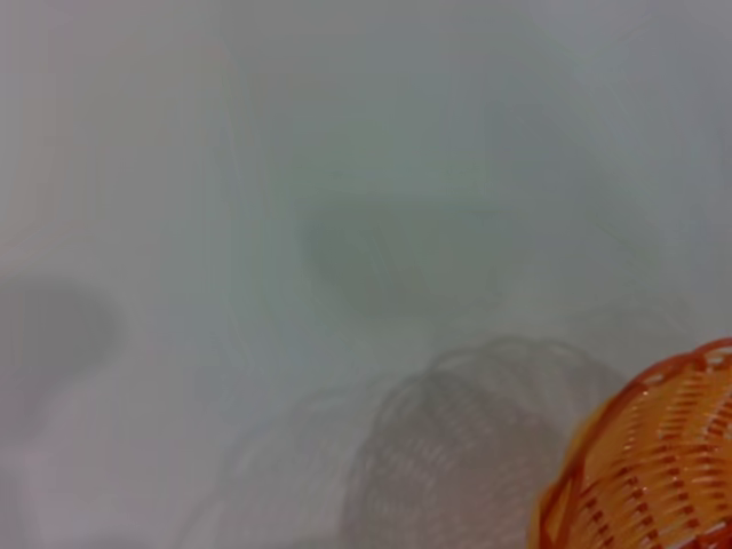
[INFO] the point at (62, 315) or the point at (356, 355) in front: point at (62, 315)
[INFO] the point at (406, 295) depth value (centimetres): 28.3
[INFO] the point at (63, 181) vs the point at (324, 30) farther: point at (324, 30)
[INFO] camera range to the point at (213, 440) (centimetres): 22.2
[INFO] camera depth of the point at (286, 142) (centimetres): 28.0
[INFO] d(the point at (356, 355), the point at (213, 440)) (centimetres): 6.4
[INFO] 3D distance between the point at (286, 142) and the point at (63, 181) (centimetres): 8.8
